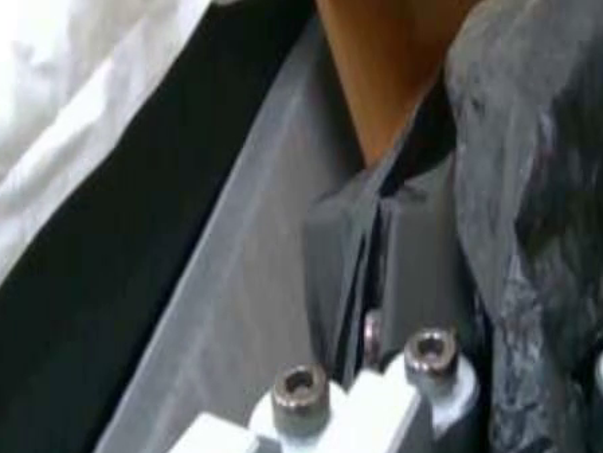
- Distance of the spot at pixel (152,65) from the lens? Reply in plain English.
- In camera coordinates, the spot at pixel (152,65) has a depth of 21.0 inches.
- Is the spot at pixel (379,66) located more distant from the camera compared to the spot at pixel (138,34)? Write 1 for yes and 0 for no.
- 1
- How far off is the spot at pixel (563,266) from whoever took this picture? Reply in plain English.
- From the viewpoint of this photo, the spot at pixel (563,266) is 3.8 inches away.
- When you look at this photo, can you tell me which of the two, the spot at pixel (442,243) or the spot at pixel (407,432), is positioned farther away from the camera that took it? Reply in plain English.
- For the spot at pixel (442,243) versus the spot at pixel (407,432), the deeper object is the spot at pixel (442,243).
- Between the spot at pixel (379,66) and the spot at pixel (152,65), what's the distance? Reply in plain English.
- The Euclidean distance from the spot at pixel (379,66) to the spot at pixel (152,65) measures 16.5 inches.
- Q: distance between the spot at pixel (407,432) and the spot at pixel (138,34)? Reply in plain English.
- The direct distance between the spot at pixel (407,432) and the spot at pixel (138,34) works out to 18.8 inches.
